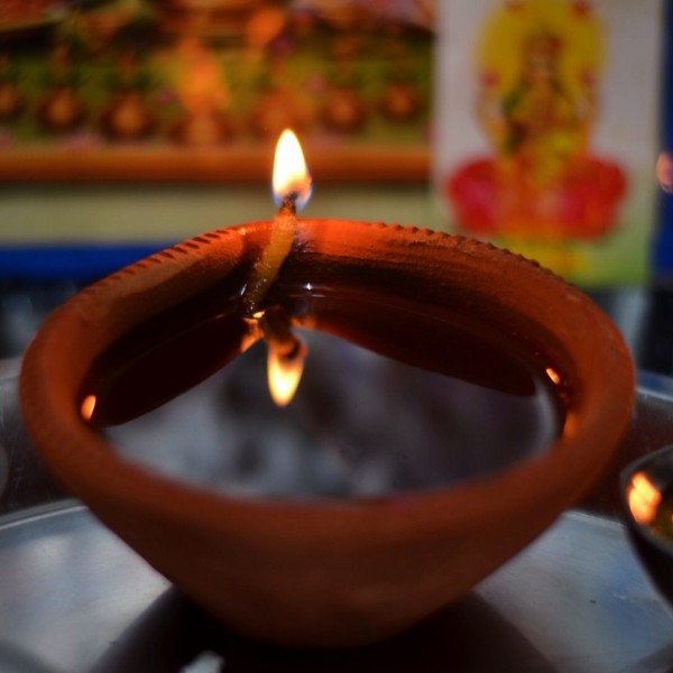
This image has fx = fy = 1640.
The camera's distance to the point at <214, 309> comes out to 0.201 meters.
The direct distance between the point at <293, 288> and the flame at <291, 172> works out to 0.017 meters.
Relative to the camera, the flame at <291, 172> sits at a depth of 0.214 meters.
Looking through the camera, the point at <293, 288> is about 0.206 meters away.
From the lens, the point at <363, 278> is about 0.207 meters away.
The z-distance from the camera to the point at <137, 352> is 0.193 meters.
